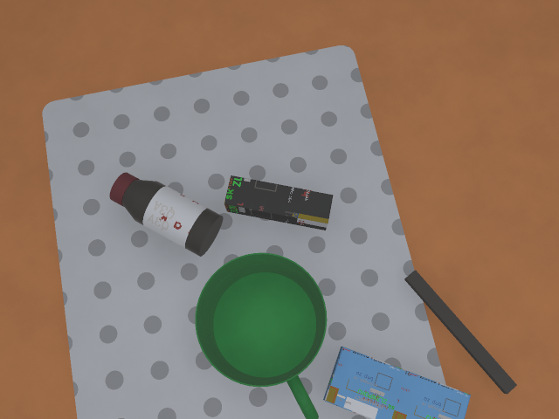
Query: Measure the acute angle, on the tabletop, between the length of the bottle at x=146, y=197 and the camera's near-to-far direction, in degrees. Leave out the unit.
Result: 61
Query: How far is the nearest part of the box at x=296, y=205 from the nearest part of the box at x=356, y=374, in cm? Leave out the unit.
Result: 10.9
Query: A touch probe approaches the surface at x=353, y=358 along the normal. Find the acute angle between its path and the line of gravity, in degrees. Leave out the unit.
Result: 0
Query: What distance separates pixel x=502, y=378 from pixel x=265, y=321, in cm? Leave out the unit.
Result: 21.7
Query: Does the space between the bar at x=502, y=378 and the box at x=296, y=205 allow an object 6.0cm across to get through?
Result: Yes
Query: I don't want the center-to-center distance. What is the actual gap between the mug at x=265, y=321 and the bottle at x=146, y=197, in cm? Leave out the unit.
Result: 3.6
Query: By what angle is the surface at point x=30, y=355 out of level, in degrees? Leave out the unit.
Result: 0
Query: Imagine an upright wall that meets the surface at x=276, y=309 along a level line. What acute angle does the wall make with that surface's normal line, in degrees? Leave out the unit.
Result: 0
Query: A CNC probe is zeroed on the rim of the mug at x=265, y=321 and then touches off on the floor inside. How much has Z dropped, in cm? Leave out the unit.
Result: 9.6
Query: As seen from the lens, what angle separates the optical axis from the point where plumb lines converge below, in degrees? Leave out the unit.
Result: 14
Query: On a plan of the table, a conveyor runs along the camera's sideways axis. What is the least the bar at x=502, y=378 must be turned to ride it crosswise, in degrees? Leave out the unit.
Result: 38
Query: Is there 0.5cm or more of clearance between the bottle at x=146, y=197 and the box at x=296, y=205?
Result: Yes
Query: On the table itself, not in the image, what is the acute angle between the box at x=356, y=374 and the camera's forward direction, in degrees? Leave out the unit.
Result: 69
